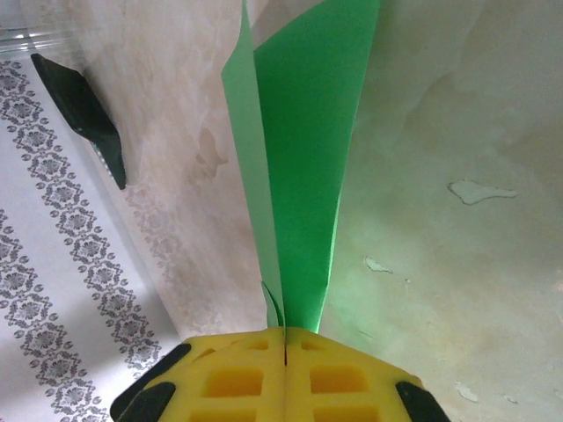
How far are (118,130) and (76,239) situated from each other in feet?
1.279

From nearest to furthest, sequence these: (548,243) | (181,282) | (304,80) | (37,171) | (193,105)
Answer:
(548,243)
(304,80)
(193,105)
(181,282)
(37,171)

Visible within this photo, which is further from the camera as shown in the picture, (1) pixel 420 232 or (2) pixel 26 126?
(2) pixel 26 126

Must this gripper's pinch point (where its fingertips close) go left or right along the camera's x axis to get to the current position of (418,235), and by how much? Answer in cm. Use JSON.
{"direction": "right", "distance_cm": 4.4}

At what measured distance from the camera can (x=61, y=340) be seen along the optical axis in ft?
2.081

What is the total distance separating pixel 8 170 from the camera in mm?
643

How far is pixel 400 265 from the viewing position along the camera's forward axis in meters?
0.124

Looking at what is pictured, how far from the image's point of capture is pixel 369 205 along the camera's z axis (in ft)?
0.407

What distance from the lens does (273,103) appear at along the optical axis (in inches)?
4.66

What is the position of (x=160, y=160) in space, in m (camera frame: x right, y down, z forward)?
(-0.106, -0.048, 0.304)

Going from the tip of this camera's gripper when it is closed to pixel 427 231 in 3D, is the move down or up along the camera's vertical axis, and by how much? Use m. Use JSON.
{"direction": "up", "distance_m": 0.030}

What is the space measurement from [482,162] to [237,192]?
0.141 metres

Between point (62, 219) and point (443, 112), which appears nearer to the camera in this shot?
point (443, 112)

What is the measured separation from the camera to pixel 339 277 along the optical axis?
158mm

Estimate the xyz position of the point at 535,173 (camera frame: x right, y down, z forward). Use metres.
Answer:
(0.058, -0.009, 0.078)

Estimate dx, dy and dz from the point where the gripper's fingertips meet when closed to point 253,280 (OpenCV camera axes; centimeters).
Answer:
(-2.0, 1.1, 14.9)

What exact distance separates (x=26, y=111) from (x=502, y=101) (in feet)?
2.730

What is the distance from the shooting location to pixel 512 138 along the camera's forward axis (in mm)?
79

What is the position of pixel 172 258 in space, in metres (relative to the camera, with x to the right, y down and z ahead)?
(-0.137, 0.056, 0.436)

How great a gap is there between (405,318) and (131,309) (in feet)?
2.232

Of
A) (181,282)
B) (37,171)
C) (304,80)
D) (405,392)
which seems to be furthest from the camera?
(37,171)

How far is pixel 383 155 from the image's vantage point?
0.110 m

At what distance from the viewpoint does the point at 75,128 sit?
13.61 inches

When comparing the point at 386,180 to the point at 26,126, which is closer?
the point at 386,180

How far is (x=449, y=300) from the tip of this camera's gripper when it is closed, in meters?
0.058

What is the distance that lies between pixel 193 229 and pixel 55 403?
1.818ft

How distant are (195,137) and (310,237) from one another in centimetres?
13.2
